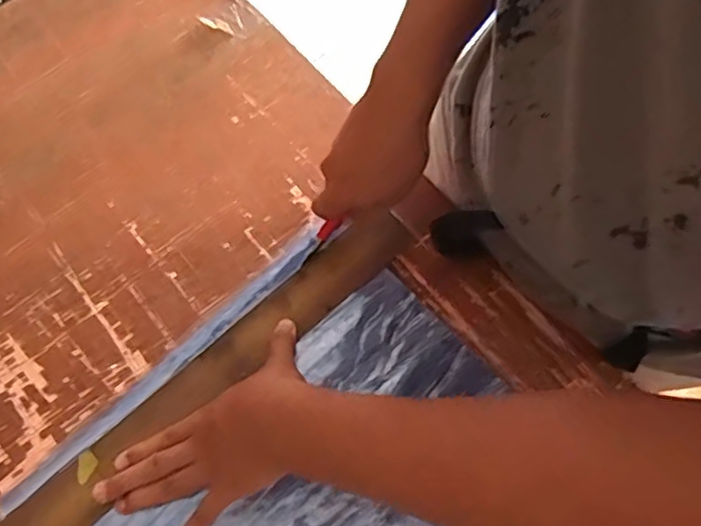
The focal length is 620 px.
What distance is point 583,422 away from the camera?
0.29m

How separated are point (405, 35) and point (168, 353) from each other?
32.7 cm

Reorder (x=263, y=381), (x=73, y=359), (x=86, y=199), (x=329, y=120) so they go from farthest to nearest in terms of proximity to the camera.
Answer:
(x=329, y=120) → (x=86, y=199) → (x=73, y=359) → (x=263, y=381)

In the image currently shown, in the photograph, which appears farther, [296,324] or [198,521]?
[296,324]

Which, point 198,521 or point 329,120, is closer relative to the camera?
point 198,521

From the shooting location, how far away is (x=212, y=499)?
0.46 meters

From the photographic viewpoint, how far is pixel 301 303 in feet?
1.83

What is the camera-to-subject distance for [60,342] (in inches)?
21.05

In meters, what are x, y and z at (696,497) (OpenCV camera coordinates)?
(0.125, 0.086, 0.246)

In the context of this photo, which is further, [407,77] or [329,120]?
[329,120]

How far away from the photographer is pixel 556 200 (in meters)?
0.39

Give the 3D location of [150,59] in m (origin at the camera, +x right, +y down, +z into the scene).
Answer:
(-0.215, -0.219, 0.648)

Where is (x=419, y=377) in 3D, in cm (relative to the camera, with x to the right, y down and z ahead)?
(5.8, 10.0, 55.6)

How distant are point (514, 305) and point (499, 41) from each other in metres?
0.31

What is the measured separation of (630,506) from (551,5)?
234mm

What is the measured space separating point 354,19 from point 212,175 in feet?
4.85

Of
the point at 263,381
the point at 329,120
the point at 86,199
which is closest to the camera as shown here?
the point at 263,381

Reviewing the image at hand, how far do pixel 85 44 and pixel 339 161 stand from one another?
34.5cm

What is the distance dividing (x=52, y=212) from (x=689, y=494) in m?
0.54

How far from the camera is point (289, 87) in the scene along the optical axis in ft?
2.17

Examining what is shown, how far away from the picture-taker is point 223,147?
0.62 metres

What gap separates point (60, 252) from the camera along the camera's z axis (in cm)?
56.0

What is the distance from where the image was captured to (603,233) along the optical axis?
1.237ft
